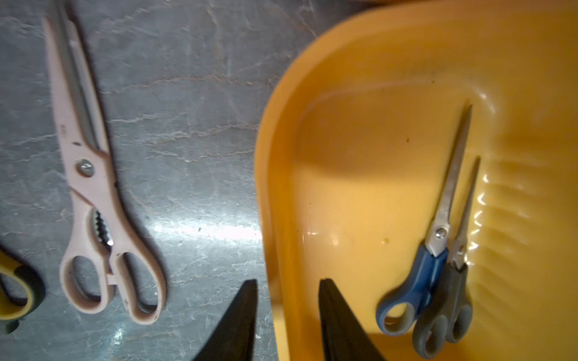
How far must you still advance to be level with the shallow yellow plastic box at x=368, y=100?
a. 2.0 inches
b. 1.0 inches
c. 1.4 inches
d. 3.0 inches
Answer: d. 3.0 inches
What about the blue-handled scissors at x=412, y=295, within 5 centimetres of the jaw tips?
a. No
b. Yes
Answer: a. No
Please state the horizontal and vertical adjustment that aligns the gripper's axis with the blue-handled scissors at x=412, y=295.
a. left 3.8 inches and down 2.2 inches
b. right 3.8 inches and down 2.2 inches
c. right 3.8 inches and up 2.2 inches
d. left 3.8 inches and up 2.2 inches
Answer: b. right 3.8 inches and down 2.2 inches
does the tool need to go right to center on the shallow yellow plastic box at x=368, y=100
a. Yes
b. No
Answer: a. Yes
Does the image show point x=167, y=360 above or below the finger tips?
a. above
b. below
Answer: b. below
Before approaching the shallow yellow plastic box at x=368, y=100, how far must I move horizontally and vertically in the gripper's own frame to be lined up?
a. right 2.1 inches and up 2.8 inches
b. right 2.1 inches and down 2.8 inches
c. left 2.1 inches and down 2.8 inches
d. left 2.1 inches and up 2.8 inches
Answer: a. right 2.1 inches and up 2.8 inches
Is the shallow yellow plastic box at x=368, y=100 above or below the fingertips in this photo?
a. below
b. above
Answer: b. above
